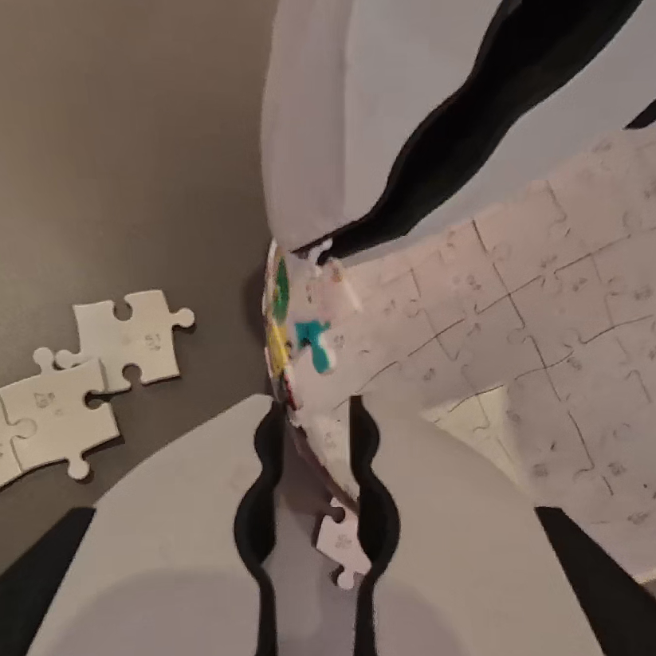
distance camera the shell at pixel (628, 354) approx. 0.189 m
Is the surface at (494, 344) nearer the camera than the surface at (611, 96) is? no
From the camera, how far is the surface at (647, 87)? approx. 0.109 m
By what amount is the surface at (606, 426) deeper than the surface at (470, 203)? approx. 0.073 m
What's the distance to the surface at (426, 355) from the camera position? approx. 0.210 m
